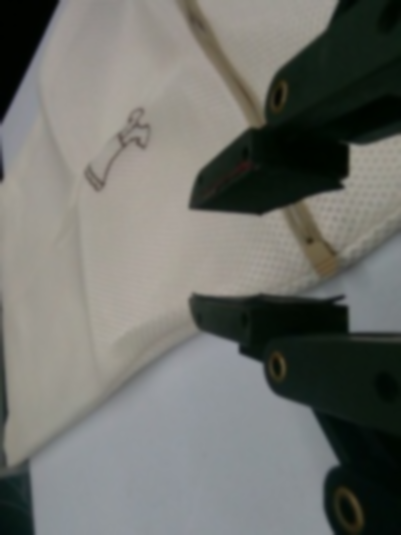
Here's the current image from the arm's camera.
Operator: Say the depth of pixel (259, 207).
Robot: Roughly 10.4 cm from the viewpoint.
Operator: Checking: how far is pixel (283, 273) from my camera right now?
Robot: Roughly 18.3 cm.
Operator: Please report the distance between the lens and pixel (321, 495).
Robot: Around 15.6 cm.
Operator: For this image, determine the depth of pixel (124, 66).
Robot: Estimated at 35.5 cm.
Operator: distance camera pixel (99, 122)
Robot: About 35.8 cm from the camera.
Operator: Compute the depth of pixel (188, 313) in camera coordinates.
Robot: 21.9 cm from the camera.
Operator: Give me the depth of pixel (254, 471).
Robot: Roughly 18.0 cm from the viewpoint.
